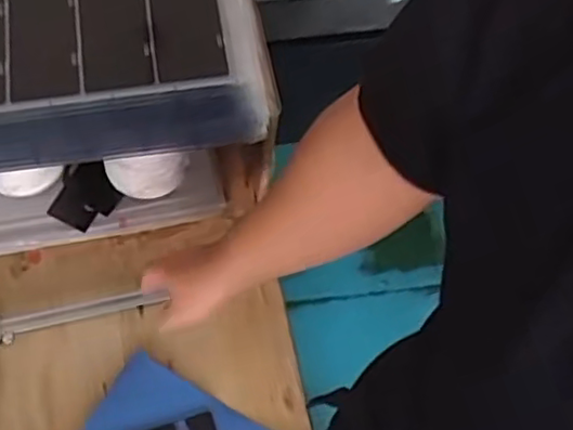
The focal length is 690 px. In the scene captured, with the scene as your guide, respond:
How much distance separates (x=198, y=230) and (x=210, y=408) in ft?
0.682

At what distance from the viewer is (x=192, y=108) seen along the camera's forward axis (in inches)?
22.75

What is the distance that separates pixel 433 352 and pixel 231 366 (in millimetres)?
410

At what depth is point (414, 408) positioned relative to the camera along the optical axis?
40.7cm

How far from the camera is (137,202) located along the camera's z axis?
0.790 meters

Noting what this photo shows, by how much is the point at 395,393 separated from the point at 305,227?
0.149 metres

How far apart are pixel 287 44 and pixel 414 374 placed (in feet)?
2.608

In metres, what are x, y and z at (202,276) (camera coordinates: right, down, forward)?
(-0.074, 0.054, 0.594)

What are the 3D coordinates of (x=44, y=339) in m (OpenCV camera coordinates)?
(-0.268, 0.139, 0.737)

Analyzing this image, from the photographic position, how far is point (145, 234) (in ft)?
2.624

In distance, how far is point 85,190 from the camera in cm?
79.5

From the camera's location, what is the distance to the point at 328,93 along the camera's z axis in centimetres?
120.1

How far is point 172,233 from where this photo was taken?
80.5 centimetres

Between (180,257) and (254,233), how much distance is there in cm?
13.4

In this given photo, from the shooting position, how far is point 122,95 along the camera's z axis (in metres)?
0.534

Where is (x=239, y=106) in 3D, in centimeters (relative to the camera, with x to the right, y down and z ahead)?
(-4.1, -9.1, 59.0)

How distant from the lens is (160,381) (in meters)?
0.727

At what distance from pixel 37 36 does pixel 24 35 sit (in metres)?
0.013
